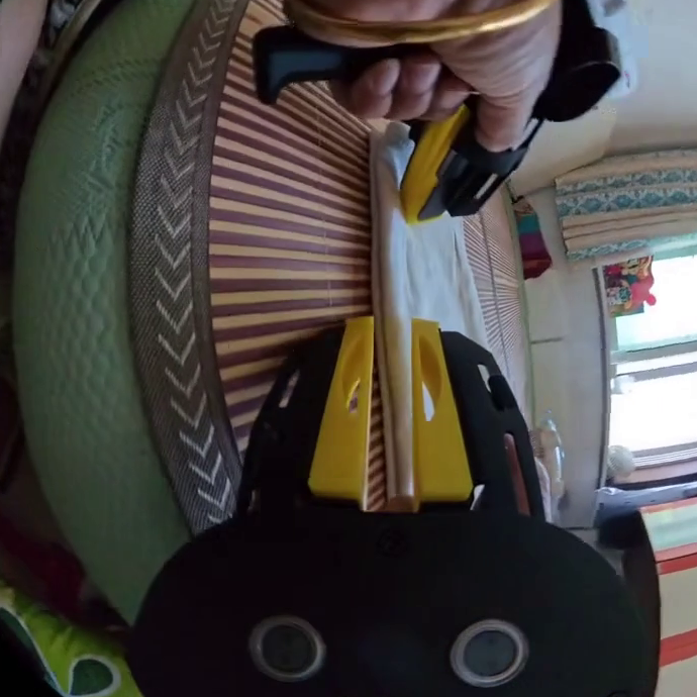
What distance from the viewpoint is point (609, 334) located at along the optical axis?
1.43 m

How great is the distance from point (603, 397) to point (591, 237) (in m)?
1.16

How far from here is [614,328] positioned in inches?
59.34

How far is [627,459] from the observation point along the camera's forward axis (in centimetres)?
144.7

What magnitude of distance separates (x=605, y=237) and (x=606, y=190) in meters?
0.33

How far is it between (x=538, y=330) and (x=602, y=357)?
20.99 inches

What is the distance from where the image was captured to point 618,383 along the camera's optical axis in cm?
147.5

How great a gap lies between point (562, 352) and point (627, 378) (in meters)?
0.61

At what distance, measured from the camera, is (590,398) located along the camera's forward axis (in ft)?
5.16

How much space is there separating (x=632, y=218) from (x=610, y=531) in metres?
2.29

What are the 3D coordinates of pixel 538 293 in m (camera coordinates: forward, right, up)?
(1.693, 1.346, 0.379)

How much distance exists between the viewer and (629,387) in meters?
1.55

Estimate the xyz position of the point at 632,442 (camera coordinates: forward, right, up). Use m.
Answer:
(1.547, 2.359, -0.893)

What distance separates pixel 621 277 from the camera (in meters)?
1.36

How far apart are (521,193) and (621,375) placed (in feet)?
5.13

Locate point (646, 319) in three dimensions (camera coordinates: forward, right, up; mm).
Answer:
(1370, 2260, 169)

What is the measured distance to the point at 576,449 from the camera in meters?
1.66

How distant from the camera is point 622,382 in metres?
1.46
